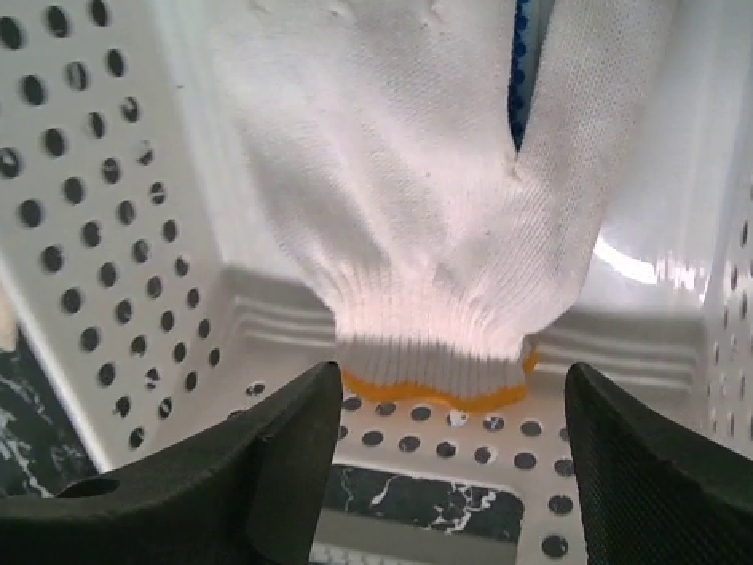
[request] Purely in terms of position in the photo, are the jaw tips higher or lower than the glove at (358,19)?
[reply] lower
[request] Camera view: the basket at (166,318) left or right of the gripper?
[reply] left
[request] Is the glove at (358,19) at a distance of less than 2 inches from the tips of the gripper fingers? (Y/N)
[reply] N
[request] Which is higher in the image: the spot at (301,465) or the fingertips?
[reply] the fingertips
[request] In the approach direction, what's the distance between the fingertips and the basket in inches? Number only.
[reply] 2.5
